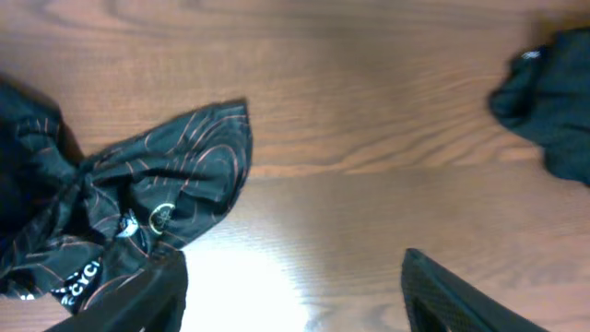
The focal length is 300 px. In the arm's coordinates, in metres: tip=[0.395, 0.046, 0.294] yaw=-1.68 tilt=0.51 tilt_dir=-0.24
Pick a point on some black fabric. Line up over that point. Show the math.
Black fabric: pixel (539, 102)
Where the gripper would land: (277, 209)
Offset right in the image ≈ 0.333 m
Offset up in the image ≈ 0.137 m
Image right, in the arm's axes = (cos(yaw), sin(yaw)) = (cos(-1.68), sin(-1.68)) = (-0.109, -0.994)
Image up, in the arm's axes = (-sin(yaw), cos(yaw)) = (0.994, -0.109)
Move = offset right * image right + offset up * image up = 0.333 * (-0.109, -0.994) + 0.137 * (0.994, -0.109) = (0.100, -0.346) m
Goal = tip + move = (0.395, 0.046) + (0.100, -0.346) = (0.495, -0.300) m
Length of the move = sqrt(0.100^2 + (-0.346)^2) = 0.360 m
Lined up before the move (within 0.02 m)? 0.360 >= 0.02, so no
